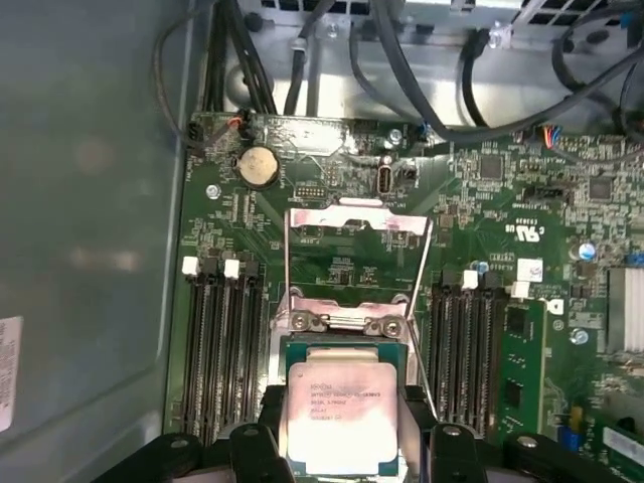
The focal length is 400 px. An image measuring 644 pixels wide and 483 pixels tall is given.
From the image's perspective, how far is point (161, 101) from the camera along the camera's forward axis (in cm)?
17.6

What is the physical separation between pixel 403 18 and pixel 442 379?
6.46 inches

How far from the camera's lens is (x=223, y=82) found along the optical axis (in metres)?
0.232

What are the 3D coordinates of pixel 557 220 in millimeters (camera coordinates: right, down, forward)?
(125, -13, 208)

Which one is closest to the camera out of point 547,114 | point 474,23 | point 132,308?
point 474,23

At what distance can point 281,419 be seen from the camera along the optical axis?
125 mm

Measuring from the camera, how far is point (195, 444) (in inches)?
4.05

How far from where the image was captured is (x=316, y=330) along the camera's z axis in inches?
7.87

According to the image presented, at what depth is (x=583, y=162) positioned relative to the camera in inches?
8.22

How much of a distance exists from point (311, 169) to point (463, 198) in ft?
0.267

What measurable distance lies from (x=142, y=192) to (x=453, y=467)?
0.154 metres

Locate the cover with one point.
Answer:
(356, 224)

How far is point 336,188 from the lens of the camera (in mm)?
211

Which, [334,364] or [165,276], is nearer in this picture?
[334,364]

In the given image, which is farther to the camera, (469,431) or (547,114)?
(547,114)

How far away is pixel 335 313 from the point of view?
0.201 metres

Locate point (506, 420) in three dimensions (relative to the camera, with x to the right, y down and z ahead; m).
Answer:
(0.089, 0.083, 0.188)

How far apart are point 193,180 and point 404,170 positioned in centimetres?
11.1
